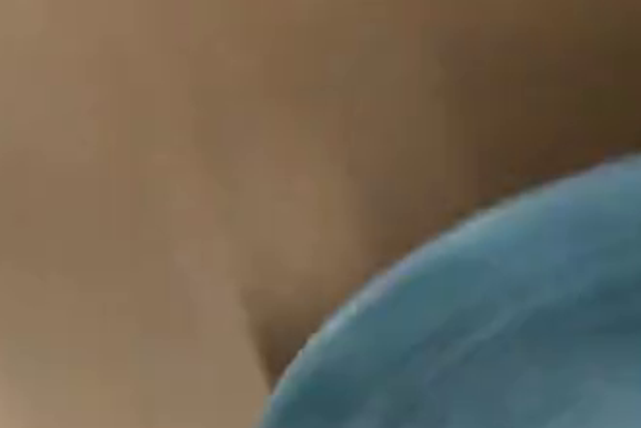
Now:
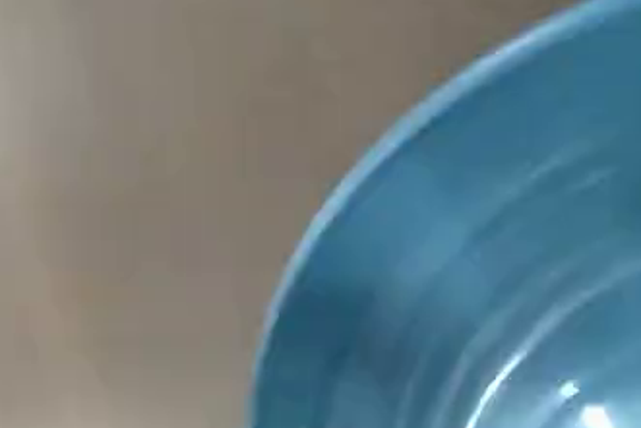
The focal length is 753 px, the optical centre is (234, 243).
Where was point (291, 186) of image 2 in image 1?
out of view
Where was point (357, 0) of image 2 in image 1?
out of view
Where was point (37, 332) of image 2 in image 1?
out of view
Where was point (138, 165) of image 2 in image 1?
out of view
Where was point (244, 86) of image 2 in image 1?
out of view
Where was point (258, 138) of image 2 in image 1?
out of view
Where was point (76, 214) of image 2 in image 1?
out of view
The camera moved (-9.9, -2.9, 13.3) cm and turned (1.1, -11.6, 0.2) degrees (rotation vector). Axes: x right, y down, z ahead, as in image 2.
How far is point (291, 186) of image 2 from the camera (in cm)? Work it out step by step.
In image 1: out of view, so can't triangulate
Depth by eye ≈ 14.9 cm
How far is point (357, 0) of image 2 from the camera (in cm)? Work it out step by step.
In image 1: out of view, so can't triangulate
Depth by eye ≈ 12.5 cm
